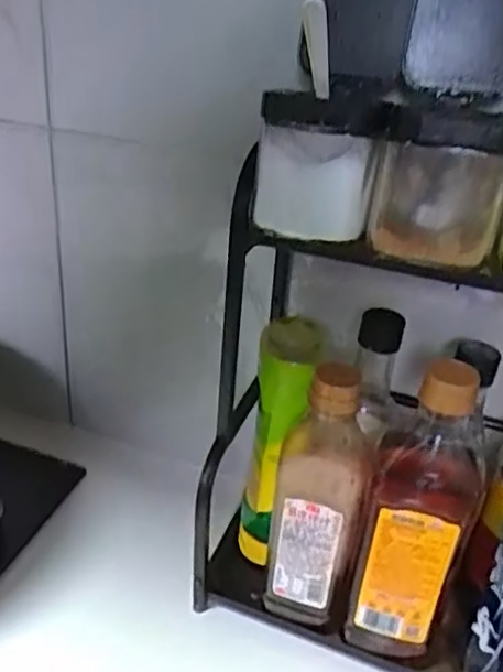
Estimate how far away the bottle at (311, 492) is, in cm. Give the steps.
Edge pixels: (349, 364), (293, 621)
Physical span ~ 20.2 cm
Span in the image = sqrt((349 - 293)**2 + (621 - 364)**2) = 263 px
Focal length ~ 700 px
Distance = focal length * physical span / span in the image = 700 * 20.2 / 263 = 53.8 cm
